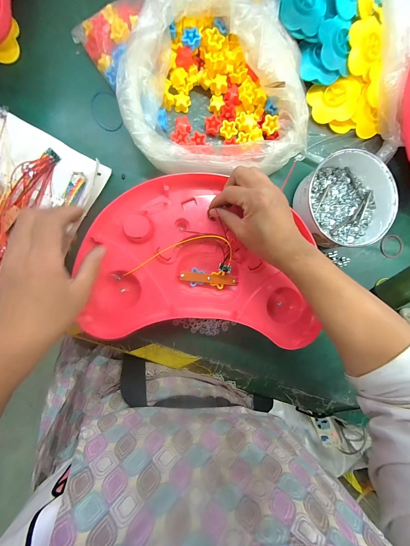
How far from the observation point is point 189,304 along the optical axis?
0.306 meters

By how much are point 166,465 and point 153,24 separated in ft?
1.499

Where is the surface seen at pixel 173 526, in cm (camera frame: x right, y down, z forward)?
(-2.0, 16.1, 13.7)

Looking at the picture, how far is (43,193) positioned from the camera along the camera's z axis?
293 millimetres

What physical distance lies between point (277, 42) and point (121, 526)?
505 millimetres

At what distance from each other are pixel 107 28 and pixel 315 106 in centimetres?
32.3

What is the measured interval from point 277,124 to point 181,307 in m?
0.311

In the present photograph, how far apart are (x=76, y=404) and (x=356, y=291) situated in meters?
0.376

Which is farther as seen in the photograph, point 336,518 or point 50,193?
point 50,193

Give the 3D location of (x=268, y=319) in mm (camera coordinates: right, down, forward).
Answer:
(96, 70, 325)

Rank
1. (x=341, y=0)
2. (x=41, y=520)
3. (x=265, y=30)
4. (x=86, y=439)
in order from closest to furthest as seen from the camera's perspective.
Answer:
(x=41, y=520) → (x=86, y=439) → (x=265, y=30) → (x=341, y=0)

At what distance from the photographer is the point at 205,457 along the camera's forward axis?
6.93 inches

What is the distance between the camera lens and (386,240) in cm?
39.4

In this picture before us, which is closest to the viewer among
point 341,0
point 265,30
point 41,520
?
point 41,520

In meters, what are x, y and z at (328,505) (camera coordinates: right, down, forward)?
(0.088, 0.166, 0.154)

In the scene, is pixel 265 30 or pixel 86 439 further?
pixel 265 30

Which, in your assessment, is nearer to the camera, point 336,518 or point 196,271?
point 336,518

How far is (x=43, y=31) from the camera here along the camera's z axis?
302mm

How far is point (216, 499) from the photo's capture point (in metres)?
0.152

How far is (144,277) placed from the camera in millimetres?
293

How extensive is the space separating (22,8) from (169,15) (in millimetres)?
212

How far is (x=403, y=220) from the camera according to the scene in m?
0.402

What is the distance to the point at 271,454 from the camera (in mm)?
180
